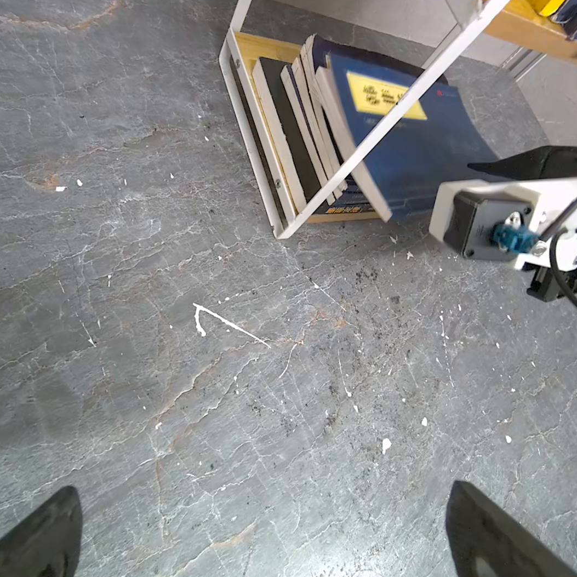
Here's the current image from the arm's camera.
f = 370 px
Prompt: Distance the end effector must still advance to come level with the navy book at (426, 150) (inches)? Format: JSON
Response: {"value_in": 11.0}

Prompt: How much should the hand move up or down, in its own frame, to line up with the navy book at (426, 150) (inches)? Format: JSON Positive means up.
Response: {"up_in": 2.1}

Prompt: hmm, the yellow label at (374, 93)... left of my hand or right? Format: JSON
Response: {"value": "right"}

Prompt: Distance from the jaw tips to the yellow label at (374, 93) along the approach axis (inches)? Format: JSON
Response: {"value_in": 11.3}

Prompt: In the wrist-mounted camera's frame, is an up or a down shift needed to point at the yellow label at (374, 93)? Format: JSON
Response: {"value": "up"}

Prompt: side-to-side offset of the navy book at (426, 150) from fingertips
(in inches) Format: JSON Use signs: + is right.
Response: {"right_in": 5.7}

